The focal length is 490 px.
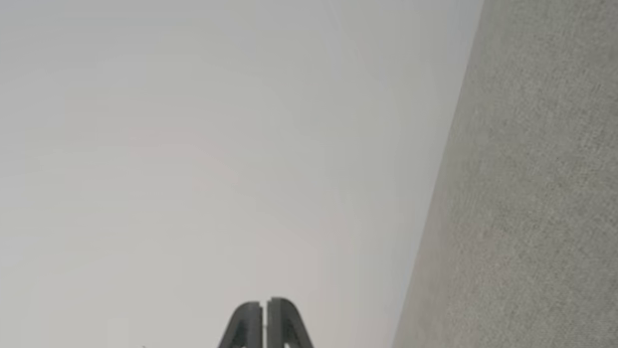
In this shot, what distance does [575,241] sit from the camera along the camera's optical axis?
22.1 cm

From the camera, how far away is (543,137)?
0.254 meters

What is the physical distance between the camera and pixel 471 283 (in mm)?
317

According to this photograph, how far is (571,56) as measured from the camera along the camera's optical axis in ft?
0.789

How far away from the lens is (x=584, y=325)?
8.24 inches

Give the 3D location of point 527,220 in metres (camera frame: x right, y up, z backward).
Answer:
(0.110, -0.024, -0.259)

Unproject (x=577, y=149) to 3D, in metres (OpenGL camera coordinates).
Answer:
(0.116, 0.010, -0.228)

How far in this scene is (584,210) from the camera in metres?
0.218

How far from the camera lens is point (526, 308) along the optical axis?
25.2 cm

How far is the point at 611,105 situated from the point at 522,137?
67mm

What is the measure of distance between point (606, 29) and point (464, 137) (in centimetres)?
14.5

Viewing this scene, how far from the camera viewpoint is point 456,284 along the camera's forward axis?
341mm

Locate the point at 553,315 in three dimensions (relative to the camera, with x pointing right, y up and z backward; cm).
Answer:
(11.2, -6.5, -23.1)

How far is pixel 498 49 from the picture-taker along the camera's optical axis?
1.045ft
